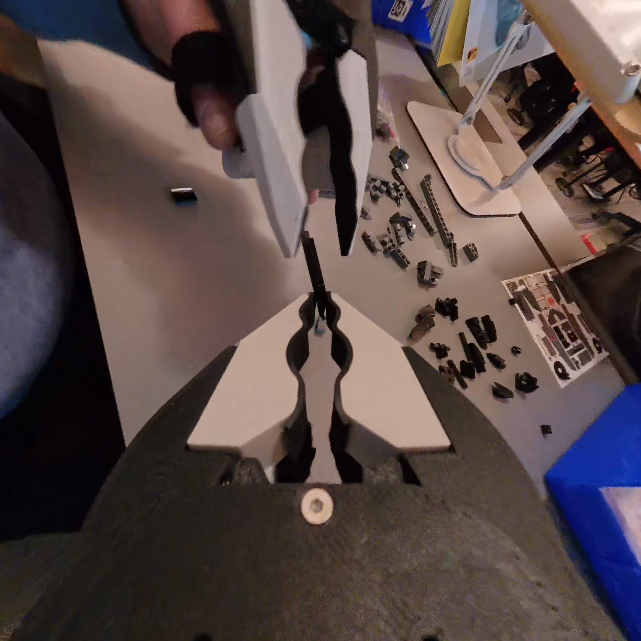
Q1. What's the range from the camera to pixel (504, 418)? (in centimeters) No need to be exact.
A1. 28 cm

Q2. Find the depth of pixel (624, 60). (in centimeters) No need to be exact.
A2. 25 cm

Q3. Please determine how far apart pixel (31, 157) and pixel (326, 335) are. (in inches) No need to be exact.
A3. 11 in

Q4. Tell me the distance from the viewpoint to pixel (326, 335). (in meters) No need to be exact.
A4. 0.23 m

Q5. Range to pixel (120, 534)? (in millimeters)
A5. 49 mm

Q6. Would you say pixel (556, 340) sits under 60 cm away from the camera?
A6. yes

